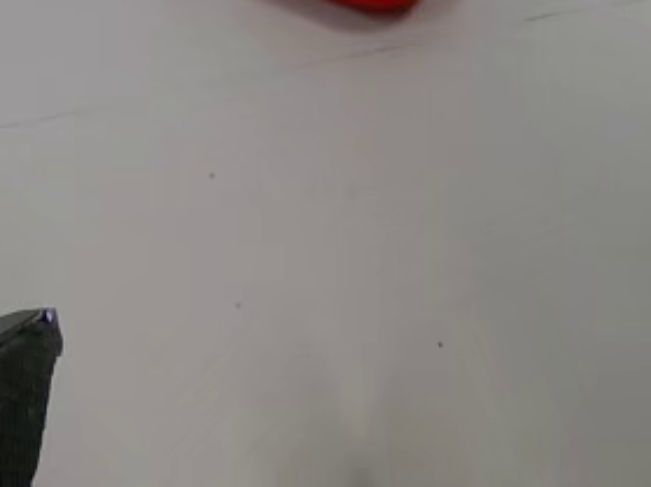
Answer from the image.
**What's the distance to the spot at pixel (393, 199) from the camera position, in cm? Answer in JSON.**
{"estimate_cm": 25.9}

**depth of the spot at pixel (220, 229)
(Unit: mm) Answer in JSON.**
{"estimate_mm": 245}

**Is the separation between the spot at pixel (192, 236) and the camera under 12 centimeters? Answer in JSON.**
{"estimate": false}

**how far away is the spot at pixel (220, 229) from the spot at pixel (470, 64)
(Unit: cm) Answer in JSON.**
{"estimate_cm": 13.0}

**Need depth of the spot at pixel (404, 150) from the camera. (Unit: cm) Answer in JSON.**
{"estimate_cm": 28.1}

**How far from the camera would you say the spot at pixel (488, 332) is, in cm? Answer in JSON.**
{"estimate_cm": 21.1}

